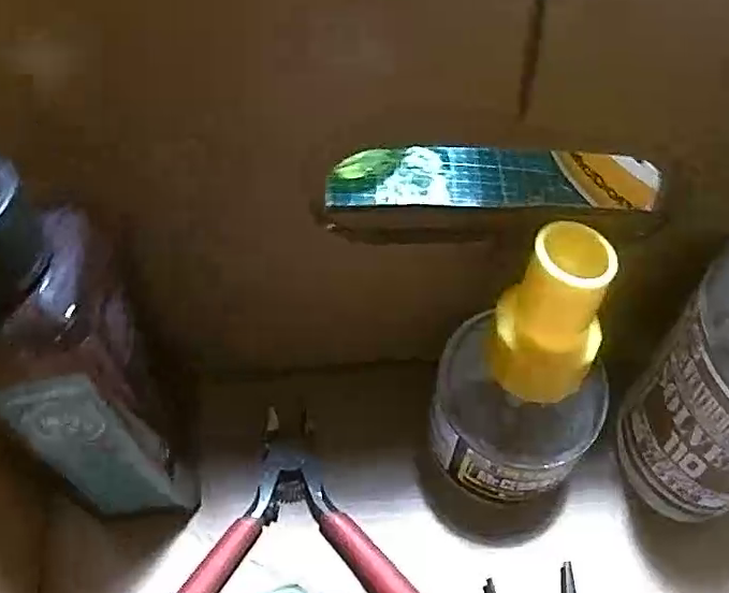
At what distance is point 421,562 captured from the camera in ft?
0.81

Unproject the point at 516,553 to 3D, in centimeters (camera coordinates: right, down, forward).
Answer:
(6.4, 9.9, 24.8)

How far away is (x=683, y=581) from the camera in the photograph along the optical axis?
0.788ft

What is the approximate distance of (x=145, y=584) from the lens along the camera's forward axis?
23.7cm

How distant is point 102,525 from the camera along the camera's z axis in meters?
0.25

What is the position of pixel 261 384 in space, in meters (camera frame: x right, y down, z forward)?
(-0.046, 0.039, 0.290)

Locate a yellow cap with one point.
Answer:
(526, 376)

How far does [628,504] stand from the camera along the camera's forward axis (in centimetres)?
26.0

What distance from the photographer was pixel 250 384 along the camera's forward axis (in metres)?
0.29

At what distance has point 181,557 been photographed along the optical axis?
24.4cm

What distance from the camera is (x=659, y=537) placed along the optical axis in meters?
0.25
